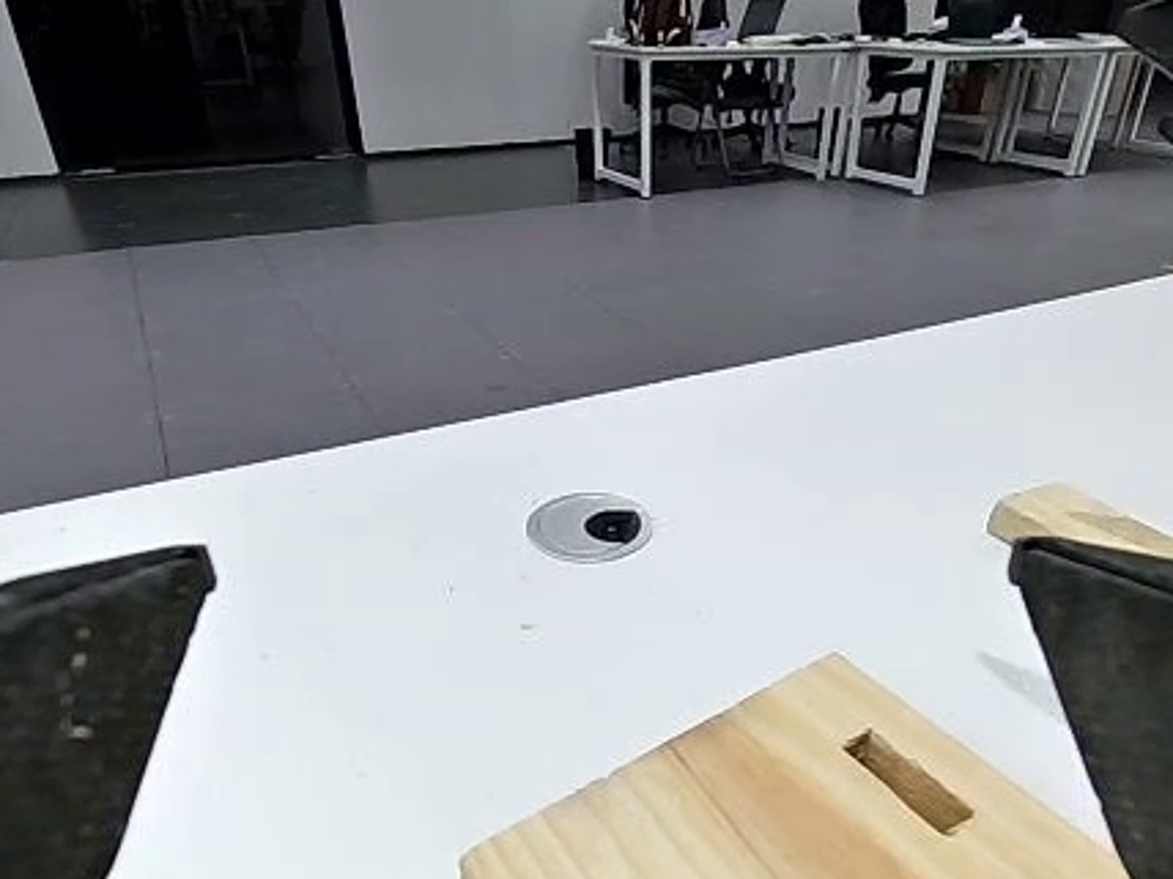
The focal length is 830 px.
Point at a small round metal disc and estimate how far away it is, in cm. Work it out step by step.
Position in the image: (585, 527)
Opposite edges: (527, 527), (650, 527)
Apparent size = 650 - 527 = 123 px
True size ≈ 6.1 cm
Distance from the camera = focal length · true size / apparent size = 830 · 6.1 / 123 = 41.2 cm
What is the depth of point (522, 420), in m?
0.508
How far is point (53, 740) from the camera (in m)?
0.071
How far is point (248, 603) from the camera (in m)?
0.348
